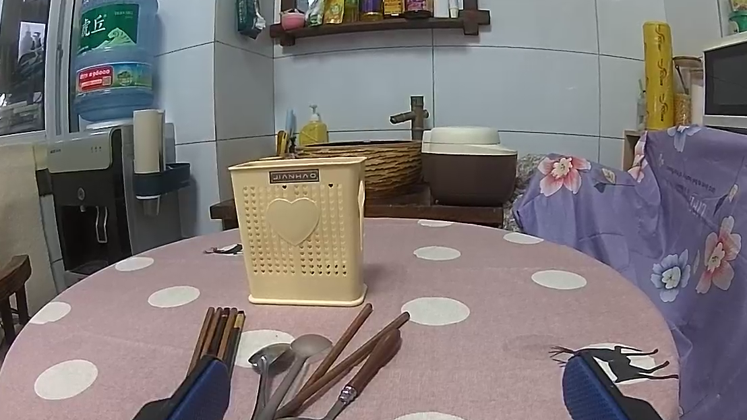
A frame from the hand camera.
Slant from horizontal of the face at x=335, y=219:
87 deg
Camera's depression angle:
11 deg
